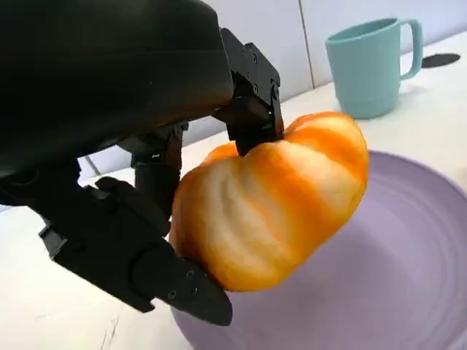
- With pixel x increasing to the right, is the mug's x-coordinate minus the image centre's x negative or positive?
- Positive.
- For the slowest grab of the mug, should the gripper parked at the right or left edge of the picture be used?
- Left.
